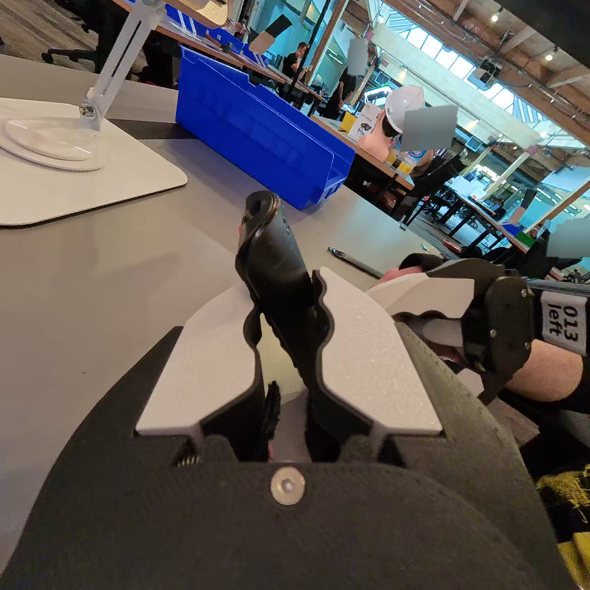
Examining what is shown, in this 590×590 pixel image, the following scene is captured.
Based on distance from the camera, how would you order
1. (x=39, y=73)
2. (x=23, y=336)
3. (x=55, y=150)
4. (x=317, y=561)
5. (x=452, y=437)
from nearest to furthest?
(x=317, y=561) < (x=452, y=437) < (x=23, y=336) < (x=55, y=150) < (x=39, y=73)

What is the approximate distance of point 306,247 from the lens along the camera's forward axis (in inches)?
15.16

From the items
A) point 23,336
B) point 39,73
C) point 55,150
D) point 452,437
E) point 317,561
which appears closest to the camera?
point 317,561

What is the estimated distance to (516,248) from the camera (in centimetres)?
361.1

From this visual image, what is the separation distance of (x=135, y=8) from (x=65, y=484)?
1.187 feet

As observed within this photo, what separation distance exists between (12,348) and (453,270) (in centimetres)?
25.5

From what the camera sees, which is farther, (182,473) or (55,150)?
(55,150)

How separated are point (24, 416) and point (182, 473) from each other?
4.96 inches

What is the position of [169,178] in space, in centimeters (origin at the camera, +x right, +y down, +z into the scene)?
(-14.8, -13.8, 32.2)

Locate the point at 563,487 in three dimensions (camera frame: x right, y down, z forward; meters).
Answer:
(0.293, 0.209, 0.307)

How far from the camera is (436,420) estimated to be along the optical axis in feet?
0.211

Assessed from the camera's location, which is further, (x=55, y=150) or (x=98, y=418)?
(x=55, y=150)

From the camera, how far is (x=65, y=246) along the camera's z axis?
0.631 ft

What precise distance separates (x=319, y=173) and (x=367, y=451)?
0.425 m

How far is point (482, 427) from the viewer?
63 millimetres

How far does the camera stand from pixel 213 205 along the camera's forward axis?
0.338 metres

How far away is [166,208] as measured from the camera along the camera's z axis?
0.285 m

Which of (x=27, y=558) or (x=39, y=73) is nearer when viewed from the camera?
(x=27, y=558)

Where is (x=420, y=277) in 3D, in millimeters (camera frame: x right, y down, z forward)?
(78, -11, 174)

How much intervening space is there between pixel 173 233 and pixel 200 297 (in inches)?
3.29

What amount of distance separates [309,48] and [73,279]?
447.2cm

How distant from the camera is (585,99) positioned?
5.147 meters

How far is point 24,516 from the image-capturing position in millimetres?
102
